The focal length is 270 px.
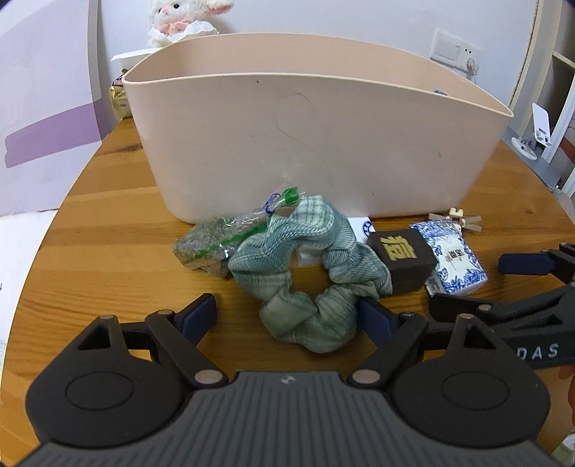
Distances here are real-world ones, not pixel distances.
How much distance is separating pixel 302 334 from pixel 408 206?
0.446 ft

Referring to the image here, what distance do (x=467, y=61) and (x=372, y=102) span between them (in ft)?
2.381

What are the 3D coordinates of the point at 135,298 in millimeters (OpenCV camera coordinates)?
(-107, 43, 161)

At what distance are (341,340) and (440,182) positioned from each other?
142mm

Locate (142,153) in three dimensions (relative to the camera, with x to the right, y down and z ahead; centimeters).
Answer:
(-17.5, -9.8, 27.6)

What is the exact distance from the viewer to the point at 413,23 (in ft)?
1.467

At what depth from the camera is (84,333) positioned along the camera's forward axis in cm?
7.2

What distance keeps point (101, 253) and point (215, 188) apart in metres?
0.117

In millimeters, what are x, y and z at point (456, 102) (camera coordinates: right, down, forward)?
(101, -81, 125)

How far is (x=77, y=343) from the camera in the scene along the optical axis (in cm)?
6.4

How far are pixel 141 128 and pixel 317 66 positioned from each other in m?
0.238

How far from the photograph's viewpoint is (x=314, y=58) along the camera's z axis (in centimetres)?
27.2

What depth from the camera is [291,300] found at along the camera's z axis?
137 mm

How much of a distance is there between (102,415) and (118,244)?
7.26 inches

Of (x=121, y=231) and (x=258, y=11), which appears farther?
(x=258, y=11)

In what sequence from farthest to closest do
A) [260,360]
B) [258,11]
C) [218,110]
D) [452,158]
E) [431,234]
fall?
[258,11]
[431,234]
[452,158]
[260,360]
[218,110]

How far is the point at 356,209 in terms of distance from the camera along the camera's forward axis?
0.198 meters

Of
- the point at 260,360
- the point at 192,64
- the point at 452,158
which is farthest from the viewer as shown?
the point at 192,64

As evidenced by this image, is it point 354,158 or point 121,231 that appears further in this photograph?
point 121,231

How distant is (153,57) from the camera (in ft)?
0.562

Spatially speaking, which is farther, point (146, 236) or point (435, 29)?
point (435, 29)

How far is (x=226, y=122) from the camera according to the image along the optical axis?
0.129 meters

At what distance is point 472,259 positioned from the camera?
6.87 inches
